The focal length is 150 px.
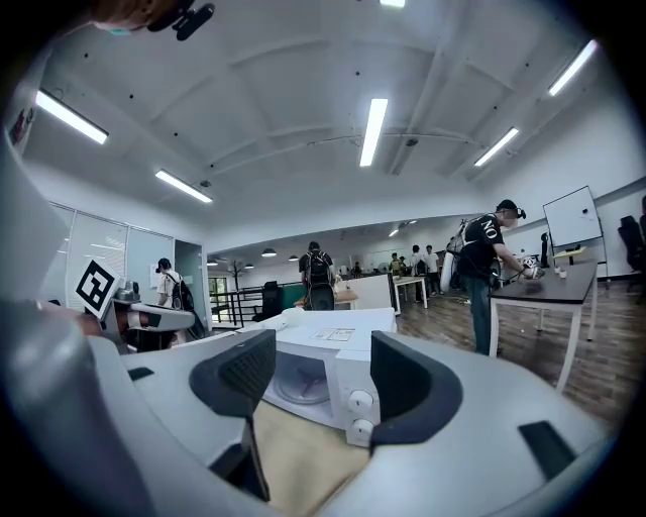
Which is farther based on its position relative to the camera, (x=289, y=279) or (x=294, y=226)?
(x=289, y=279)

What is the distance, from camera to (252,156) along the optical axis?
110.11 inches

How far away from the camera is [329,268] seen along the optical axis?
2.11 m

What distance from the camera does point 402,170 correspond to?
344.4 centimetres

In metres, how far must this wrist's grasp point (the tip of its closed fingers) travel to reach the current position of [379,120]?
2.27

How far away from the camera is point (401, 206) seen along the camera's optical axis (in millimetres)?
3421

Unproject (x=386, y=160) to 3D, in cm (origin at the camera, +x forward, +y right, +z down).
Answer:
(319.0, 156.7, -234.9)

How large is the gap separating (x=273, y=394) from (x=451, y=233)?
6.15m

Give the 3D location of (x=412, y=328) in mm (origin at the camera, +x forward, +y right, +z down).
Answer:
(2340, 1616, 1286)

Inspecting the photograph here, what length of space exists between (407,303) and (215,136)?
6048mm

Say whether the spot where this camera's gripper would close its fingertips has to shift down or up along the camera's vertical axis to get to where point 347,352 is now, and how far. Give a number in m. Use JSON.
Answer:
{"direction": "down", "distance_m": 0.118}

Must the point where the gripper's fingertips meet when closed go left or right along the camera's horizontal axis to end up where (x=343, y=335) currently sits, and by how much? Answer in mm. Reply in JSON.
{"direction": "right", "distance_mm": 56}

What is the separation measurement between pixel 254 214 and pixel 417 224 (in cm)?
521.3

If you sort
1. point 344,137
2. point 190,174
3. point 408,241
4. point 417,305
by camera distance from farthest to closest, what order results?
1. point 408,241
2. point 417,305
3. point 190,174
4. point 344,137

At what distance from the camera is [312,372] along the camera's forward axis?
0.47 metres

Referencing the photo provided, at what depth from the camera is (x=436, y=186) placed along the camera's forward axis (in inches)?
132.97

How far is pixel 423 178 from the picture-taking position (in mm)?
3443

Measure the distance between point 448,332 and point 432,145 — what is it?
147.84 inches

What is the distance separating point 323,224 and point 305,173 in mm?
1490

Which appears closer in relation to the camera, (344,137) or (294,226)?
(344,137)

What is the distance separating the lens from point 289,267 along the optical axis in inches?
206.30

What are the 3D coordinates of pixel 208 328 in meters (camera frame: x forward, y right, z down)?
(3.506, -3.202, 2.043)

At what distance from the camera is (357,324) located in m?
0.38

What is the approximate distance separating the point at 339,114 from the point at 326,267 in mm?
2640

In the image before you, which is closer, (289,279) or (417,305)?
(417,305)

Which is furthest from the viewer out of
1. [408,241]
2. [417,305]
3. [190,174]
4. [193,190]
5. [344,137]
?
[408,241]

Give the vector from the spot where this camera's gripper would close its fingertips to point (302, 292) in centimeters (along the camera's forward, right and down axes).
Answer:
(333.1, -43.6, 76.9)
